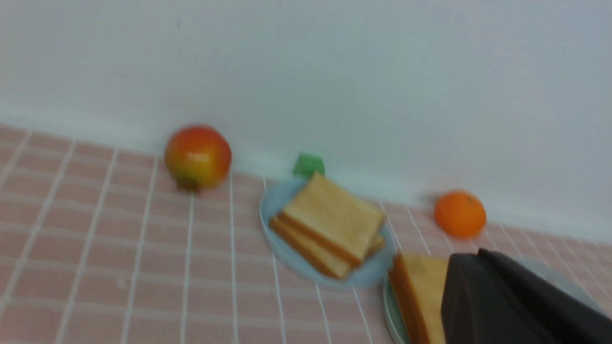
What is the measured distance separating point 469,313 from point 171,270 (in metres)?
0.39

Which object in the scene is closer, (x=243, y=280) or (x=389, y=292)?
(x=243, y=280)

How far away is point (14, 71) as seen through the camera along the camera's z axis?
19.92 inches

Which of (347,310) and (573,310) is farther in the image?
(347,310)

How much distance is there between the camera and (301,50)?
1.787 feet

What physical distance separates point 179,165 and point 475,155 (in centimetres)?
46.3

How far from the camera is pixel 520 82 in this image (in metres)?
0.62

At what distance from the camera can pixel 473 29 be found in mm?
558

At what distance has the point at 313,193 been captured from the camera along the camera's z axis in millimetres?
573

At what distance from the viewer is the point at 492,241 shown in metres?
0.76

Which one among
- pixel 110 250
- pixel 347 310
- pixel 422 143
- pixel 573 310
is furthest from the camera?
pixel 422 143

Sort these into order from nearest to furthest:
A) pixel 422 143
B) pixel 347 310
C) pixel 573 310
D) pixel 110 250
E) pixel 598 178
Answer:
pixel 573 310 < pixel 110 250 < pixel 347 310 < pixel 422 143 < pixel 598 178

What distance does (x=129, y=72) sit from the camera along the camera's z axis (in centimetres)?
52.8

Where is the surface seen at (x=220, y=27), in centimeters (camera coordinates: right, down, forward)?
(-10.4, -17.7, 51.2)

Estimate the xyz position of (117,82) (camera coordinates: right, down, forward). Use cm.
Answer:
(-23.5, -11.7, 53.3)

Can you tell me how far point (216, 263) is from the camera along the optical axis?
1.527 feet

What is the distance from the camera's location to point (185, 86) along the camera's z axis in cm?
55.0

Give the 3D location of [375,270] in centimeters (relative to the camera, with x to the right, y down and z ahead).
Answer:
(8.3, 11.7, 53.9)

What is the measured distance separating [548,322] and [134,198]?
0.48 m

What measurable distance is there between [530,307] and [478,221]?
2.042 feet

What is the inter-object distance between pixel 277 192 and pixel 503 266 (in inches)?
19.78

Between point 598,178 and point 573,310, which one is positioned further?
point 598,178

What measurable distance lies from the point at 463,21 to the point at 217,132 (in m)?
0.34
